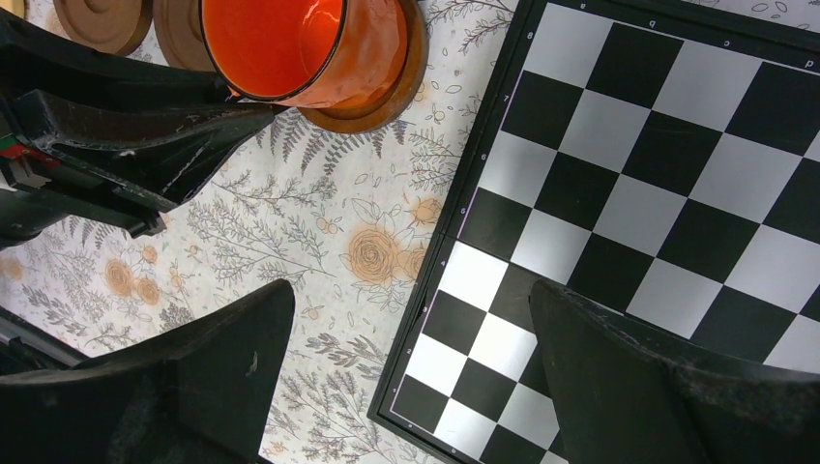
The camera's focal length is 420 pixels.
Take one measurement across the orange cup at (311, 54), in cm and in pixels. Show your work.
Physical span: about 10.9 cm
Endpoints: (210, 54), (405, 54)
Span in the image = 405 - 210 = 195 px
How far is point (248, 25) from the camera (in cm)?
24.0
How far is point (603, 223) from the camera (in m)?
0.235
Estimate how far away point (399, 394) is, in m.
0.306
